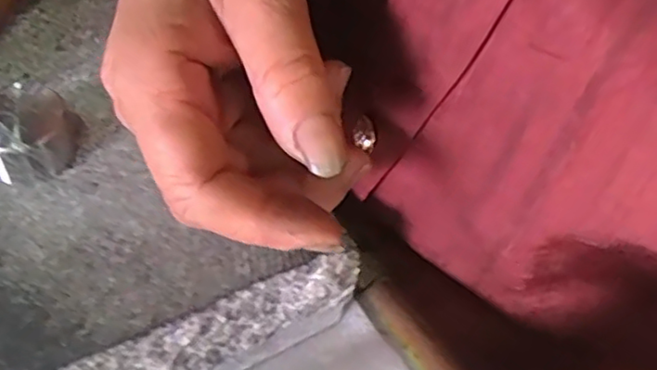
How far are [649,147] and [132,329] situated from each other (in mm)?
158

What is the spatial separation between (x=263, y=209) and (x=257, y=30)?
50 millimetres

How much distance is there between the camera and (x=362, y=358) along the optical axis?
25.9 centimetres

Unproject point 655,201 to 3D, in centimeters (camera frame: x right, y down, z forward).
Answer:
(9.0, 0.5, 18.7)

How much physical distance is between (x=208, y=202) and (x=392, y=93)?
0.076m

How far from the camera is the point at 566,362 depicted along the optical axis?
0.287 meters

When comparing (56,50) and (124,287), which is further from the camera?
(56,50)

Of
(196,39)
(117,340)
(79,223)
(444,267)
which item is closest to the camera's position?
(196,39)

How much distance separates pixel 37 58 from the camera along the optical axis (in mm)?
270

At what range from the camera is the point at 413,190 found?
0.234 m

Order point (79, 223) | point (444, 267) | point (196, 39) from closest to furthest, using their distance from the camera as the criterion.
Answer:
1. point (196, 39)
2. point (79, 223)
3. point (444, 267)

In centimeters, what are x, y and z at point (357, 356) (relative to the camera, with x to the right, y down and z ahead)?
(1.1, 6.8, 25.9)

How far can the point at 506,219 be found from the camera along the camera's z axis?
216 millimetres

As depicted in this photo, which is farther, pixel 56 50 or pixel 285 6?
pixel 56 50

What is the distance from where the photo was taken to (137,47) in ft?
0.559

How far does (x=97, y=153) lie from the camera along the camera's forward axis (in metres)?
0.241

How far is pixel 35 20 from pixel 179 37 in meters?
0.150

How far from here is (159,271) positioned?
0.213 meters

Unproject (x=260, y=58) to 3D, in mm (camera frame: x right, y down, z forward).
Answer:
(-19, -35, 177)

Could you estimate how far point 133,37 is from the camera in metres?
0.171

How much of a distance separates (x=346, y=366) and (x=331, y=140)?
4.57 inches

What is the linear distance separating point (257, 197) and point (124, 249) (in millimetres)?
71

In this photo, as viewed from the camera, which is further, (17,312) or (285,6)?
(17,312)
